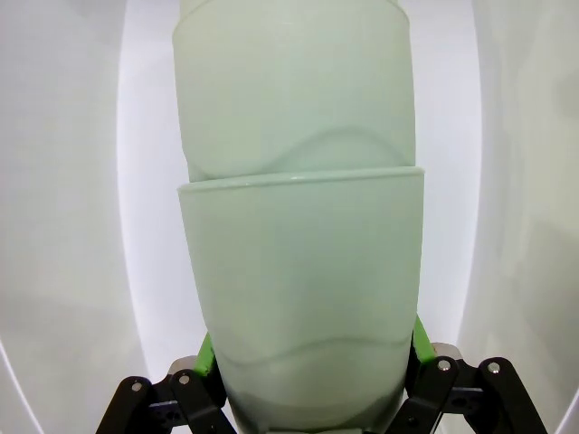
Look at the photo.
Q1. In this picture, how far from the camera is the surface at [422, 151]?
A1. Around 0.302 m.

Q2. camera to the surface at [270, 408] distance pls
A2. Around 0.093 m.

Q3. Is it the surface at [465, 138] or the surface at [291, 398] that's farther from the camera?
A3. The surface at [465, 138].

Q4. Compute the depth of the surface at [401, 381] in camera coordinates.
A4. Around 0.104 m.

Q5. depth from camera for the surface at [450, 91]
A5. Around 0.300 m.

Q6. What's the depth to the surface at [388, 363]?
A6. Around 0.093 m.

